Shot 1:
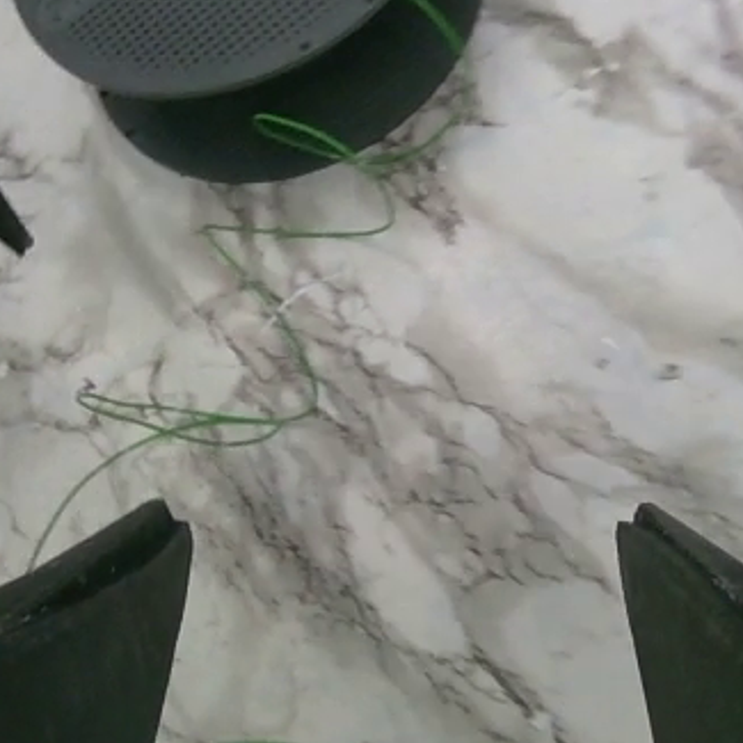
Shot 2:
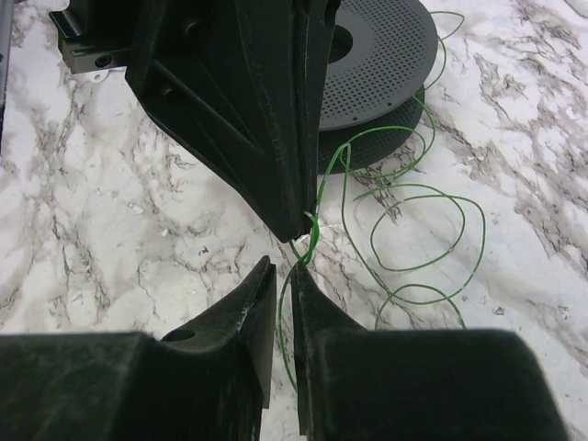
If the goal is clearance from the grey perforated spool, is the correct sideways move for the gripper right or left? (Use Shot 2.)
left
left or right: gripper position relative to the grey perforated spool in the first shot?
right
